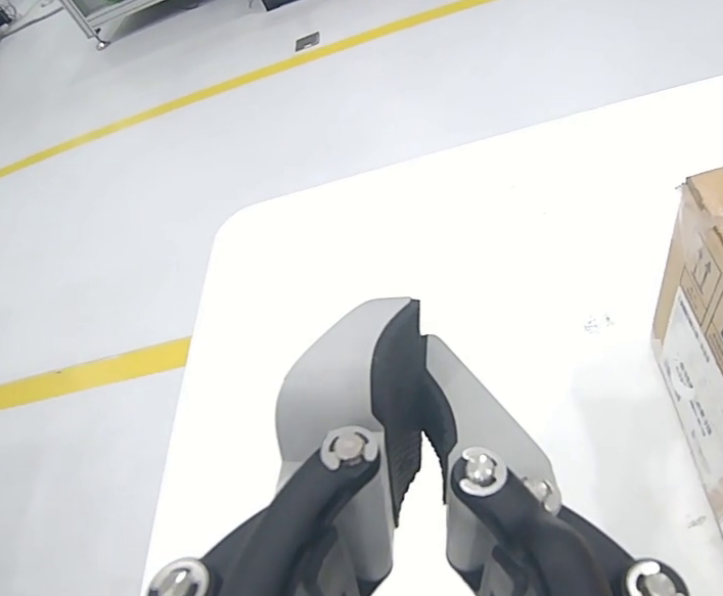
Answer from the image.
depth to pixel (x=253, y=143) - 195.6 cm
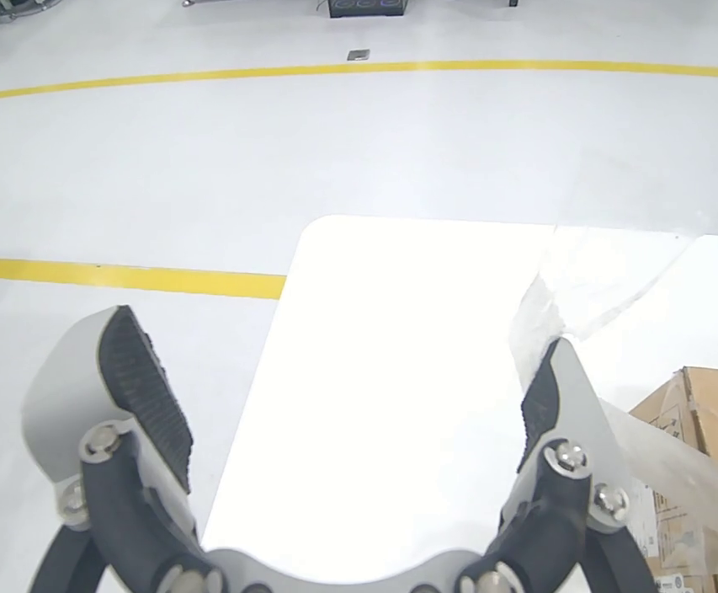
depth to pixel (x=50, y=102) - 231.0 cm
